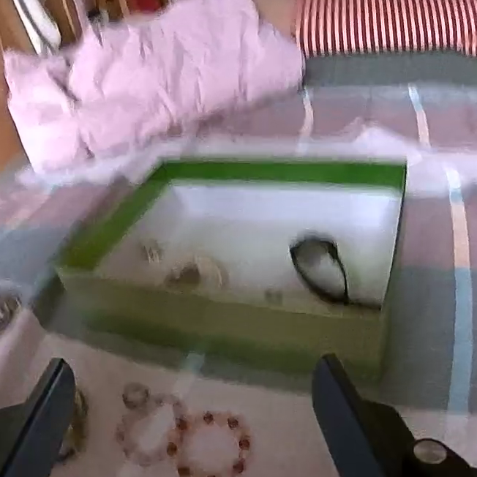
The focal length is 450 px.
Grasp planning: width of the green box seen at (241, 326)? In centimetres, please.
Answer: 30.2 centimetres
Please compute the straight-line distance between the pink duvet seen at (140, 78) and the green box seen at (241, 326). In centimetres, please.
Answer: 56.6 centimetres
Of the green box seen at (241, 326) and the pink duvet seen at (140, 78), which lies nearer to the camera?
Answer: The green box
